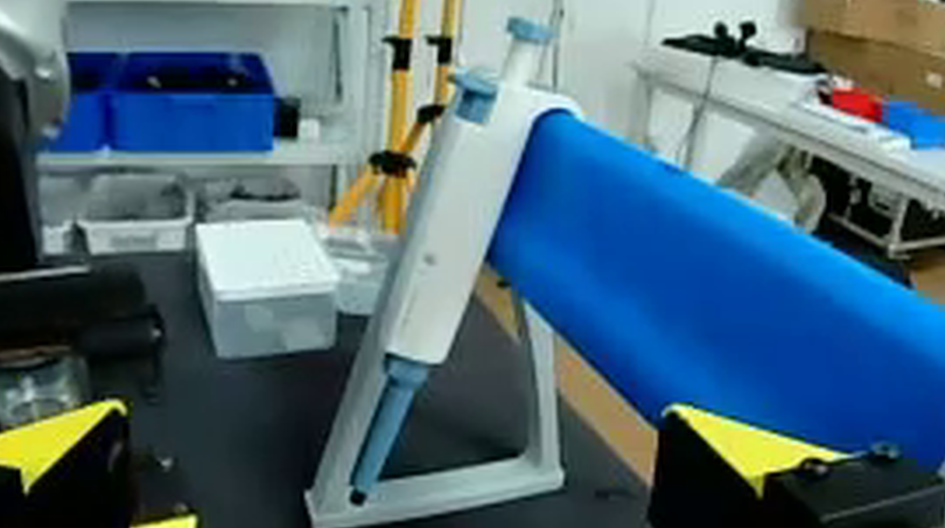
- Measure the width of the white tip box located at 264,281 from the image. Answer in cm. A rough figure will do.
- Side to side, the width of the white tip box located at 264,281 is about 11 centimeters.
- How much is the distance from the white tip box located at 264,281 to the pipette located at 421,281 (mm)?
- From the white tip box located at 264,281 to the pipette located at 421,281 it is 306 millimeters.
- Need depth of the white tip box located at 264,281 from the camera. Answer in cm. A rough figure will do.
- In this image, the depth of the white tip box located at 264,281 is roughly 57 centimeters.
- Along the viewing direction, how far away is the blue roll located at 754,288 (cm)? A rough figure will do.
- The blue roll located at 754,288 has a depth from the camera of 17 centimeters.
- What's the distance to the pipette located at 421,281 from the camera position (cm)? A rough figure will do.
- The pipette located at 421,281 sits 29 centimeters from the camera.
